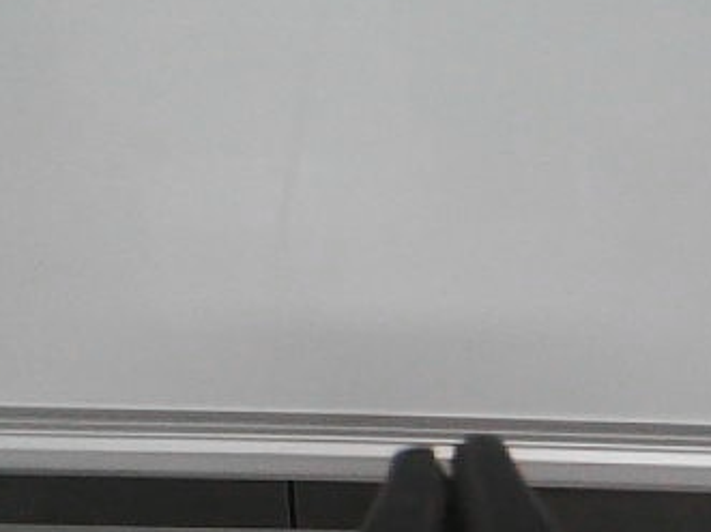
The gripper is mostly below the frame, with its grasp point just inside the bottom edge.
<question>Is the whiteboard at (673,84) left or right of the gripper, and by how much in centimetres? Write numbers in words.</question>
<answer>Five centimetres to the right.</answer>
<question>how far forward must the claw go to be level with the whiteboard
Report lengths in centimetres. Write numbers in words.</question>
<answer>Twelve centimetres.</answer>
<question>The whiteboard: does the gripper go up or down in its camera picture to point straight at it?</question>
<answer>Up.</answer>
